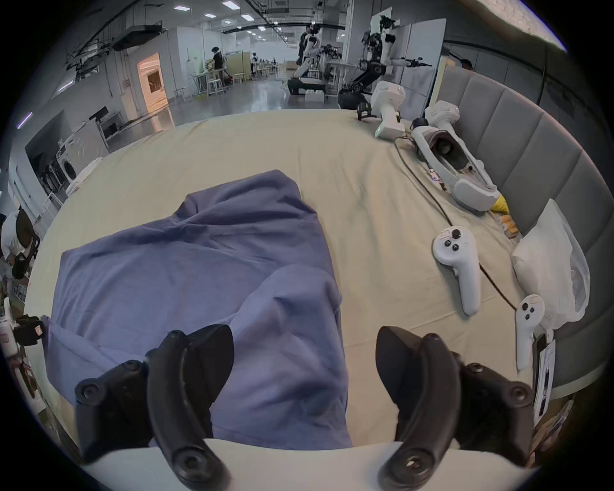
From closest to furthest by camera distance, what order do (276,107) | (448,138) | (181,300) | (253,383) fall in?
(253,383), (181,300), (448,138), (276,107)

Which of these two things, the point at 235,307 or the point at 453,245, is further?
the point at 453,245

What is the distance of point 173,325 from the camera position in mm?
155

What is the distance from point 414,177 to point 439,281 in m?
0.242

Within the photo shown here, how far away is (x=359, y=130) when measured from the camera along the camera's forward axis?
1.529 ft

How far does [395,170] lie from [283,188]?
0.254 metres

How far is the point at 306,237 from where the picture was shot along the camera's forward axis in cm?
22.3

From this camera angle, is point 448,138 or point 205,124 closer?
point 448,138

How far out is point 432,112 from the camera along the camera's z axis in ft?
1.365

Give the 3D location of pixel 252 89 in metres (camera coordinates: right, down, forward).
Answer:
(-1.372, -3.925, 3.333)

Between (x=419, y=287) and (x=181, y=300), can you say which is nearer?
(x=181, y=300)

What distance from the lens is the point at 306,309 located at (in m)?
0.166

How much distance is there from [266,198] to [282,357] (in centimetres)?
19.6

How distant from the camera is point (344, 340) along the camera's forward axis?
0.535 feet

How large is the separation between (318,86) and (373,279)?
3617mm

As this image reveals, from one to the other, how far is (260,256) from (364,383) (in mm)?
179

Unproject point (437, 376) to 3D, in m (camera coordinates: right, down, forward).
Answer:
(0.050, 0.050, 0.046)

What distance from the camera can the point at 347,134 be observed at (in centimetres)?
43.4

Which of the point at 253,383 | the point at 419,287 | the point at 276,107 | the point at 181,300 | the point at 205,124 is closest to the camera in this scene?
the point at 253,383

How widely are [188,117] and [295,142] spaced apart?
12.029 feet

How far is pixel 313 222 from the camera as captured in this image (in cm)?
23.6

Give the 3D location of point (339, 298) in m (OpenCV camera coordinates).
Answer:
(0.034, 0.055, 0.183)

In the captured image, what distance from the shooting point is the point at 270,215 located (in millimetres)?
235
